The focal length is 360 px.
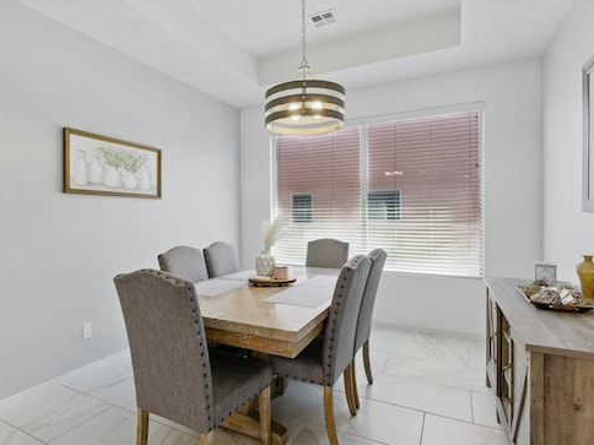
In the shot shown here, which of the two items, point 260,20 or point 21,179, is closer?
point 21,179

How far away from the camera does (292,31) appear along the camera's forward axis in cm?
342

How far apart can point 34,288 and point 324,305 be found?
204cm

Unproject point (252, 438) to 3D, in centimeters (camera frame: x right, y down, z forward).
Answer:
(-25, 119, 194)

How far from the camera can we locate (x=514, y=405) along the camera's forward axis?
1.70m

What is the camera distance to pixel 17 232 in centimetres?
223

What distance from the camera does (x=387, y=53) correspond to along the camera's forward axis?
3.45 metres

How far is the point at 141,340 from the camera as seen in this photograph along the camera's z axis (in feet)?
4.90

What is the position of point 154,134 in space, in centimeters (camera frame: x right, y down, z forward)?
(-141, -86, 336)

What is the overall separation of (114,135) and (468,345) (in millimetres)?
3740

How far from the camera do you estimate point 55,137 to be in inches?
97.6

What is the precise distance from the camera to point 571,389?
4.22 ft

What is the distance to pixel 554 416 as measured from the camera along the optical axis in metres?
1.29

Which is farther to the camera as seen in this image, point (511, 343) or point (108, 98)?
point (108, 98)

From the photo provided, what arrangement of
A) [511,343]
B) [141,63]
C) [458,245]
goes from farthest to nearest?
[458,245] → [141,63] → [511,343]

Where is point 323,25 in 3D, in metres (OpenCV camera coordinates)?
(0.22, -1.81, 3.33)

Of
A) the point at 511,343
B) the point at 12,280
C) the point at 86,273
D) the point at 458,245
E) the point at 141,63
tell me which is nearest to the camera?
the point at 511,343

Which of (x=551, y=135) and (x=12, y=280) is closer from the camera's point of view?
(x=12, y=280)

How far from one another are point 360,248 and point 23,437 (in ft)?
11.2

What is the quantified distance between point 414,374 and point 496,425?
0.70 metres

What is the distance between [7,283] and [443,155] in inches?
156

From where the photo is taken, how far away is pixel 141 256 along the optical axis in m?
3.23

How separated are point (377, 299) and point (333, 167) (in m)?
1.62
